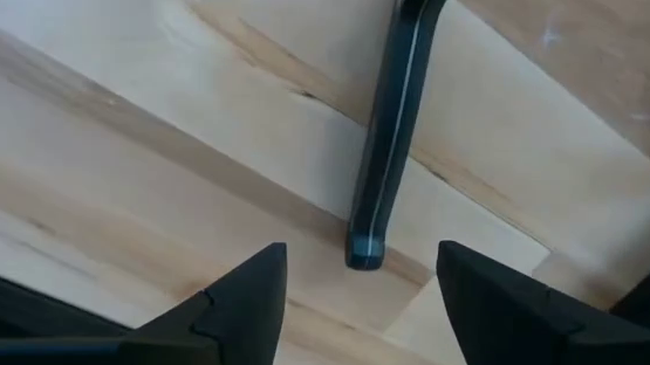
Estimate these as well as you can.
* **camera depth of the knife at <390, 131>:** 13 cm
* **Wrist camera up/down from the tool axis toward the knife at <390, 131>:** up
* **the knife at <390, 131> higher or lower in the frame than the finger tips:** higher
